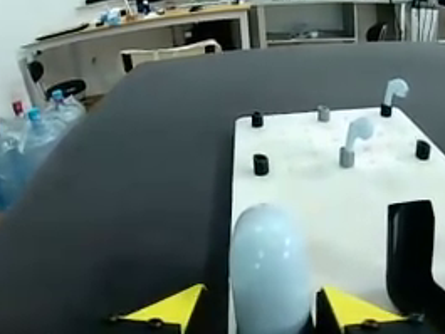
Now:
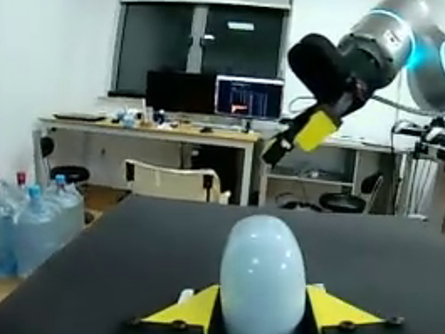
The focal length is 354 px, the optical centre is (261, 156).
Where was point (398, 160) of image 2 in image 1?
[398, 10]
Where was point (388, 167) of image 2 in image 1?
[389, 16]
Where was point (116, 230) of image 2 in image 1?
[132, 94]
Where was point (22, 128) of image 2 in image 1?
[7, 60]
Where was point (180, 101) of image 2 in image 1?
out of view
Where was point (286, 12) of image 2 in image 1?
out of view
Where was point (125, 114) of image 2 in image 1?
[108, 15]
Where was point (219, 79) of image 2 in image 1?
out of view
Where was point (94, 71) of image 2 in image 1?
out of view
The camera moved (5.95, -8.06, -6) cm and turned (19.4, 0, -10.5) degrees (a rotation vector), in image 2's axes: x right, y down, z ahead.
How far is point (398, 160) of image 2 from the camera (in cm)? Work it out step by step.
Match in image 1: (398, 10)
Lens distortion: too large to triangulate
Estimated depth: about 246.5 cm
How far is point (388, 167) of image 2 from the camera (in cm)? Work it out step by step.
Match in image 1: (389, 16)
Lens distortion: too large to triangulate
Estimated depth: about 259.8 cm
